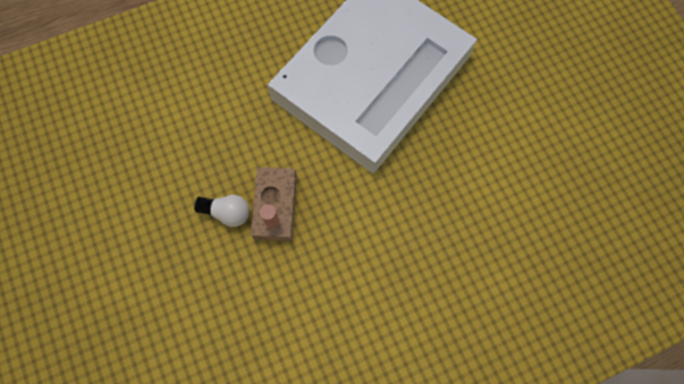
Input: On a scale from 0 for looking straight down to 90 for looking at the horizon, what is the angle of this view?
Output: approx. 18°
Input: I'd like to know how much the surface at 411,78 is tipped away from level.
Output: approx. 0°
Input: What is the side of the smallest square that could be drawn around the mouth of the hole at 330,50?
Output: approx. 4 cm
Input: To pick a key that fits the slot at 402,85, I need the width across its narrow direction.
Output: approx. 3 cm
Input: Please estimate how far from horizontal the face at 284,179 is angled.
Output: approx. 0°
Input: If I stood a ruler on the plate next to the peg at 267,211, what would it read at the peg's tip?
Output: approx. 3 cm
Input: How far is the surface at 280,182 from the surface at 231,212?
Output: approx. 6 cm
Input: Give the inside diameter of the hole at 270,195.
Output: approx. 2 cm
